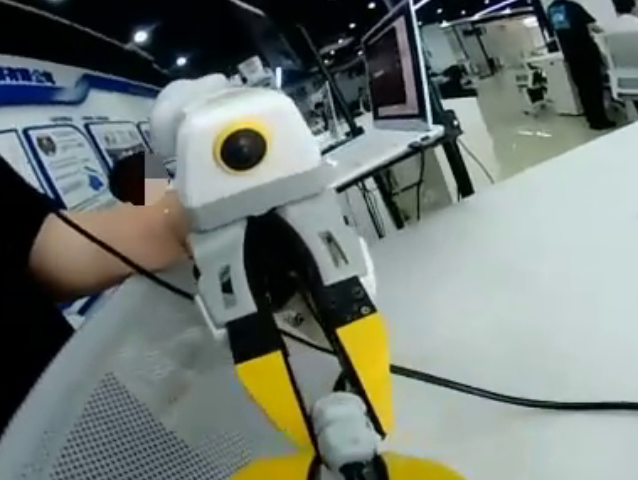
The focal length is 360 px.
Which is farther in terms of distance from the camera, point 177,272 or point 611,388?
point 177,272

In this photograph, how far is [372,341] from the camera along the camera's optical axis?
13.7 cm

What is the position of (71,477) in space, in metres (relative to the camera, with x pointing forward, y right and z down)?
(0.129, -0.146, 0.122)

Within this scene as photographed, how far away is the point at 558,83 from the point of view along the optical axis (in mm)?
3158

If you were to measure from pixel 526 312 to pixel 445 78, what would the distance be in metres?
5.539

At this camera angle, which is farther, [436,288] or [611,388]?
[436,288]

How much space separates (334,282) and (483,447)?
0.189 m

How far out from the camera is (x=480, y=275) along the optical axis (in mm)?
411

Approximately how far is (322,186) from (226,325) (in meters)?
0.091

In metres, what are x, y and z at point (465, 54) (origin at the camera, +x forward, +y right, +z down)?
(4.918, 2.261, -3.147)

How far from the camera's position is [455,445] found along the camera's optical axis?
0.230 m

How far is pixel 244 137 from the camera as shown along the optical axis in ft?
0.519

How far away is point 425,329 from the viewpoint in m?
0.375

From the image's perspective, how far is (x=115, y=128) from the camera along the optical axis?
109.88 inches

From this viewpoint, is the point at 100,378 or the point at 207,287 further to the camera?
the point at 100,378

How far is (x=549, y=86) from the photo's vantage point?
3.332m

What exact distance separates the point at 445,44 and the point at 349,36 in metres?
1.504

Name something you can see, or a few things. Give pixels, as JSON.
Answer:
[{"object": "small grey-white cable gland", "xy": [339, 428]}]
